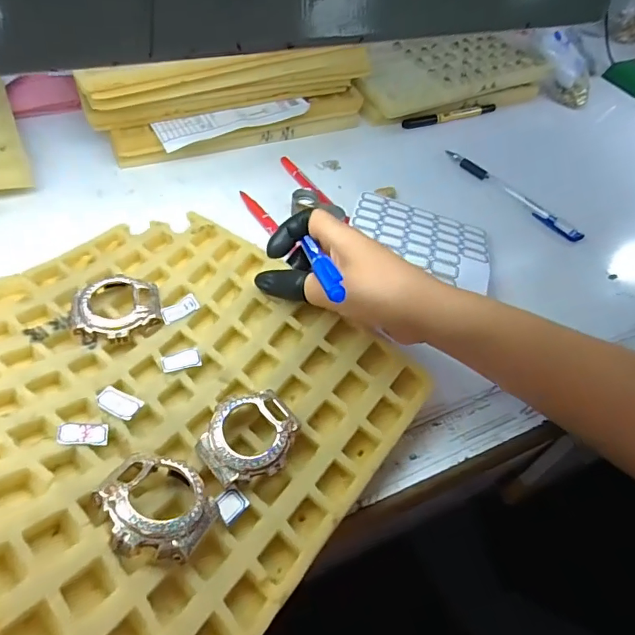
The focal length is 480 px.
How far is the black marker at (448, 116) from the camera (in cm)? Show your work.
Edges: (401, 125), (495, 106)
Real span across the line of sight ≈ 11.6 cm
Span in the image = √((495 − 401)² + (125 − 106)²) = 96 px
Depth = focal length × real span ÷ span in the image = 480 × 11.6 ÷ 96 = 58.0 cm
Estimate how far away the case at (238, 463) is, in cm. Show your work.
Edges: (208, 468), (285, 406)
Real span across the line of sight ≈ 5.5 cm
Span in the image = √((285 − 208)² + (468 − 406)²) = 99 px
Depth = focal length × real span ÷ span in the image = 480 × 5.5 ÷ 99 = 26.7 cm
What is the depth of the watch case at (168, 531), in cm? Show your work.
Edges: (99, 506), (216, 506)
Real span across the line of sight ≈ 5.6 cm
Span in the image = 216 − 99 = 117 px
Depth = focal length × real span ÷ span in the image = 480 × 5.6 ÷ 117 = 23.0 cm
